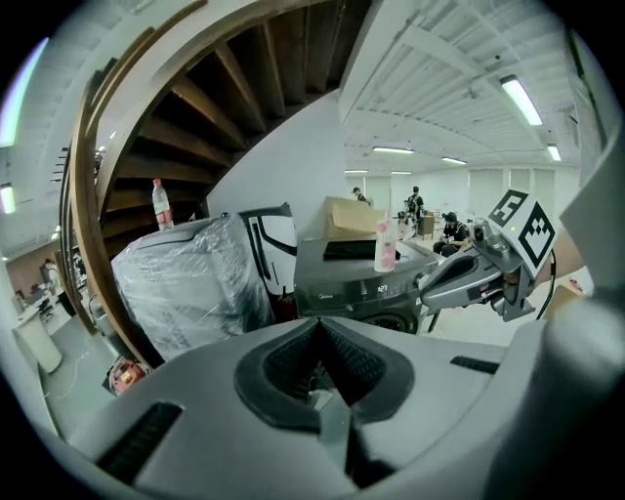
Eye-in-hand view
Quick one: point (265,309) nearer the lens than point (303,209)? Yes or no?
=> yes
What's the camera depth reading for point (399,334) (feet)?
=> 0.2
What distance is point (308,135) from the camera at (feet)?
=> 4.8
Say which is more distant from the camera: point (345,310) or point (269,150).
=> point (269,150)
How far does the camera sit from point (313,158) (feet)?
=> 5.2
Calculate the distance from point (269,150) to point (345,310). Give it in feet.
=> 5.7
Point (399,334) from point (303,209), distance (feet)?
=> 5.9
